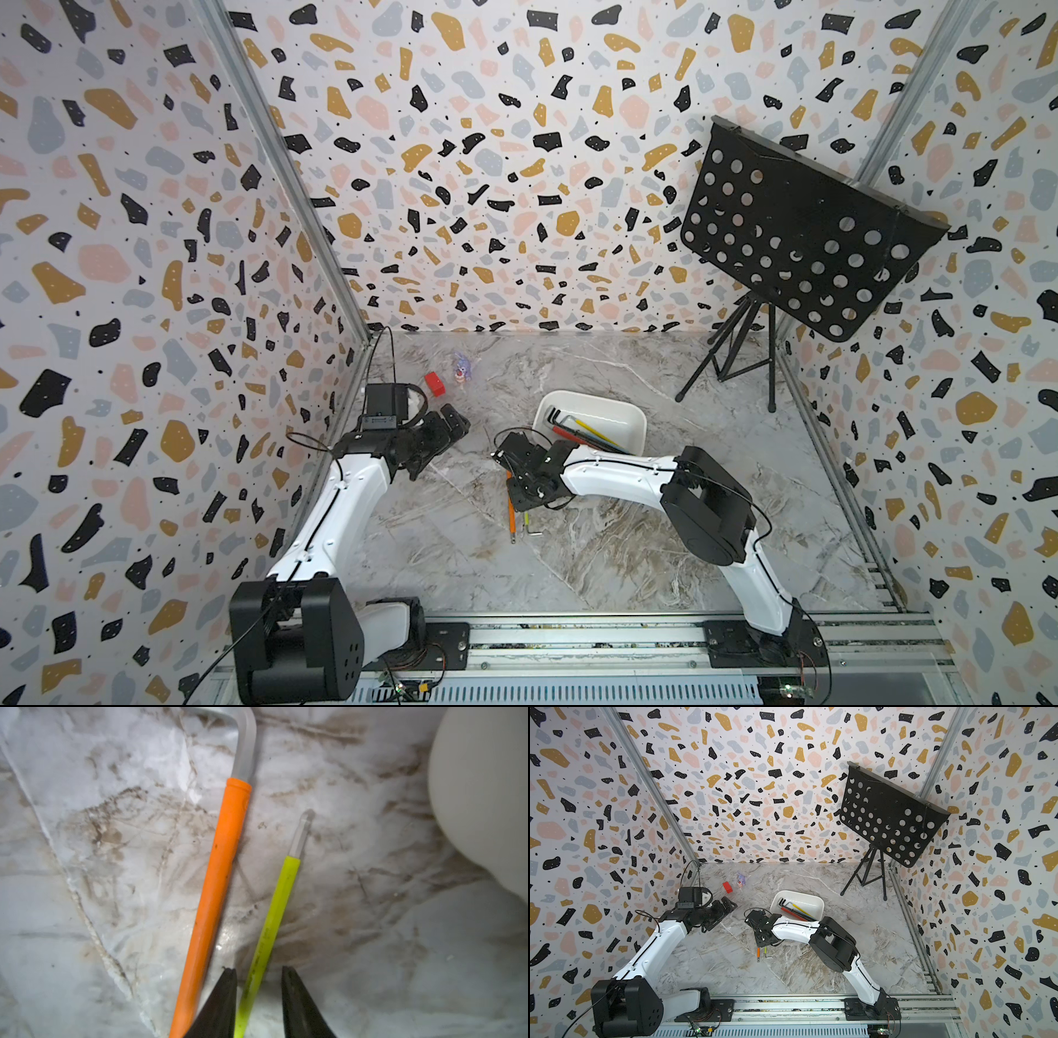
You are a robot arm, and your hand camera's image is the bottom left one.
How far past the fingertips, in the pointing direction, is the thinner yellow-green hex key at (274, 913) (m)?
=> 0.010 m.
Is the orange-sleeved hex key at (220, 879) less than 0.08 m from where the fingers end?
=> Yep.
